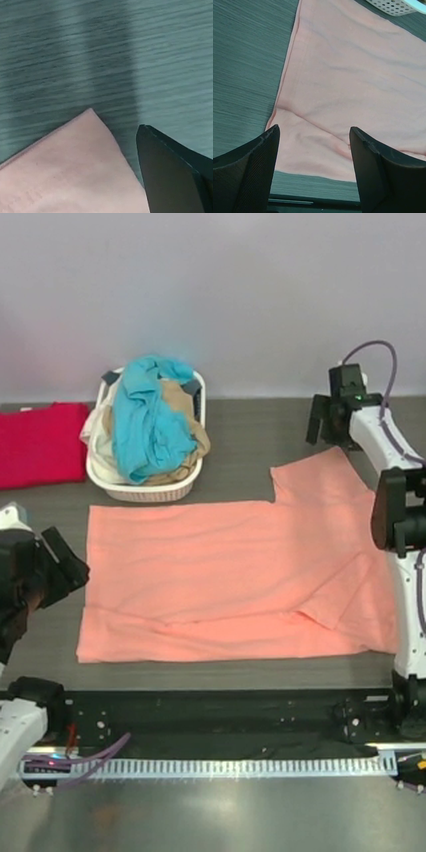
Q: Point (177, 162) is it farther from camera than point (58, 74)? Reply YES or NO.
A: NO.
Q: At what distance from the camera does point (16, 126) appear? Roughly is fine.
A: Looks like 16 cm.
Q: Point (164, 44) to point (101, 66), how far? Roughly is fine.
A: The distance is about 3 cm.
